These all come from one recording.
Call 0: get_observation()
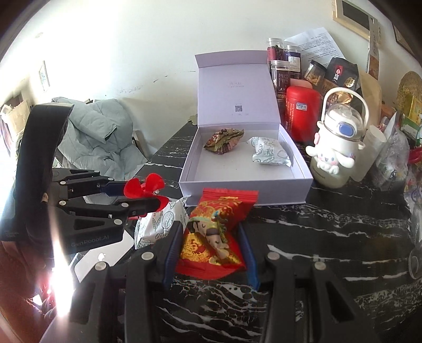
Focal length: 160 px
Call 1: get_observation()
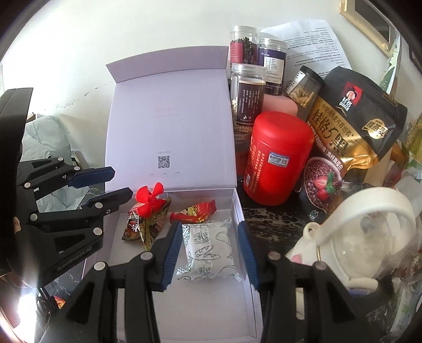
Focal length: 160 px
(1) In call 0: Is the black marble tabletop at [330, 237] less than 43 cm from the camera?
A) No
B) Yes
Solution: B)
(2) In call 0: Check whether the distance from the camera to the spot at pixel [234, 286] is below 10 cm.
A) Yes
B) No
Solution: B)
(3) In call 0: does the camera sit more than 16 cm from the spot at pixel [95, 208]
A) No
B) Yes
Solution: A)
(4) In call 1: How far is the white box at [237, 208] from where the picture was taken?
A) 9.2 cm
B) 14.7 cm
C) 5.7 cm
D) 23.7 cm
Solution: D)
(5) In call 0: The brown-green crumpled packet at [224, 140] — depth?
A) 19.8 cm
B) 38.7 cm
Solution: B)
